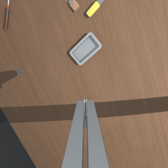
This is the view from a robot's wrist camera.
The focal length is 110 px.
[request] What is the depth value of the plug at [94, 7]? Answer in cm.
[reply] Looks like 29.0 cm.
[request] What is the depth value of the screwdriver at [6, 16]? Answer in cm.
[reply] Looks like 35.3 cm.
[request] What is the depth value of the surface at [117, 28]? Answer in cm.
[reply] Looks like 30.6 cm.
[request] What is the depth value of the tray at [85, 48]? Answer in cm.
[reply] Looks like 33.7 cm.
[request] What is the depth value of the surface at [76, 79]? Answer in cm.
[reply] Looks like 37.7 cm.
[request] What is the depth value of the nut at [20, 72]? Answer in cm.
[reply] Looks like 41.4 cm.
